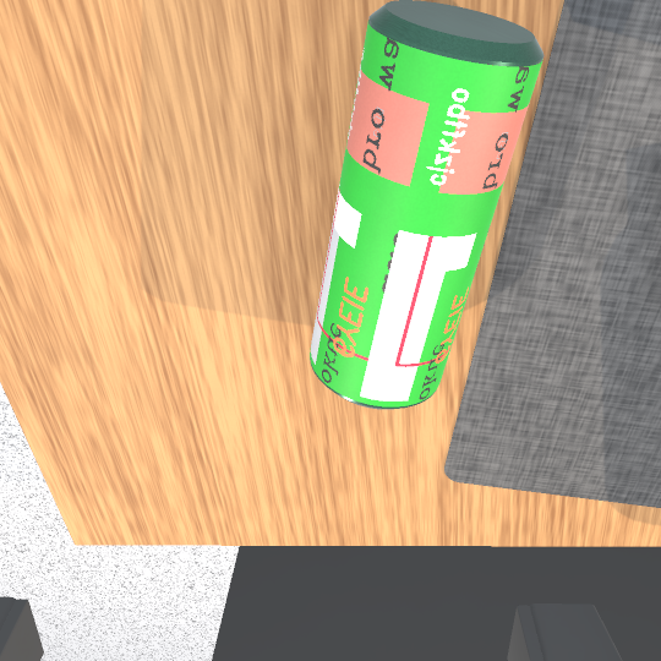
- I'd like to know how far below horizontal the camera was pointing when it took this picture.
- 55°.
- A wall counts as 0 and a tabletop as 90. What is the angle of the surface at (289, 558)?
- 0°.
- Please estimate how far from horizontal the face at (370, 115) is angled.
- 53°.
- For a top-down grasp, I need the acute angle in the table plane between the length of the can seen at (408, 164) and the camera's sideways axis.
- 81°.
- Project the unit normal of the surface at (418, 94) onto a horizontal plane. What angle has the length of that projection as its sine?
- 19°.
